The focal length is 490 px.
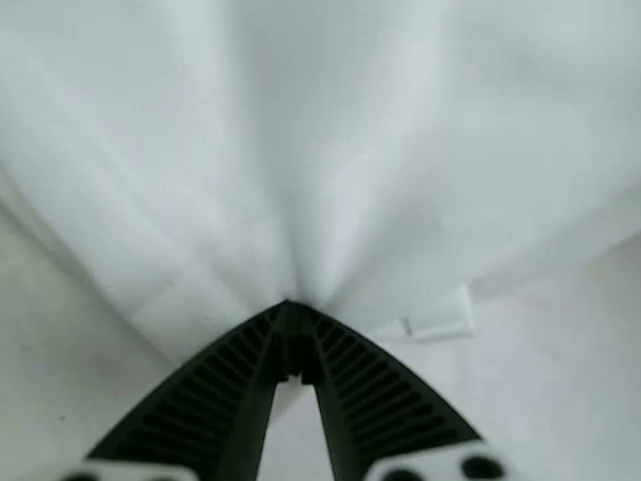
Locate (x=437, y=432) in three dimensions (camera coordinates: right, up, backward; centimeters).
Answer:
(2.1, -3.4, -8.9)

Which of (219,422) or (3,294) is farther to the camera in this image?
(3,294)

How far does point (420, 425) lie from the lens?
3.56 inches

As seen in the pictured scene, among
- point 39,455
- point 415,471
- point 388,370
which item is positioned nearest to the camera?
point 415,471

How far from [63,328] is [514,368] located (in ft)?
0.364

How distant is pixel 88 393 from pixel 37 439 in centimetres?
2.2

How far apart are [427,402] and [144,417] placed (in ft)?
0.176

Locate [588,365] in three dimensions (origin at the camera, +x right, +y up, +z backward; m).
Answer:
(0.065, -0.030, -0.120)

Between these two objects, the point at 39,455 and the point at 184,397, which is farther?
the point at 39,455

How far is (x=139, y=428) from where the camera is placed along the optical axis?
91 millimetres

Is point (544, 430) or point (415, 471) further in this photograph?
point (544, 430)

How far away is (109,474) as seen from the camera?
0.253 ft

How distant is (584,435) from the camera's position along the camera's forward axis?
0.126 m

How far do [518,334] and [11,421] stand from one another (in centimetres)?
13.3

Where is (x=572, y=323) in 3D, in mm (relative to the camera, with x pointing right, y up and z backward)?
(60, -20, -118)

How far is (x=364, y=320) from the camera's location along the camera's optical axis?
146 millimetres

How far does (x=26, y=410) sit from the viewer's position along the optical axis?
0.131 meters

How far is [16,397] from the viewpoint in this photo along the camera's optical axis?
130mm

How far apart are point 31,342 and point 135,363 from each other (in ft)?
0.085

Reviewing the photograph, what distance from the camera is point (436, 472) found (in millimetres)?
79

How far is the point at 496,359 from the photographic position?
121mm

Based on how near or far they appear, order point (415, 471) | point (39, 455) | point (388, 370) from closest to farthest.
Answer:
point (415, 471) < point (388, 370) < point (39, 455)

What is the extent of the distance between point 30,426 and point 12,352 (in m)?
0.023
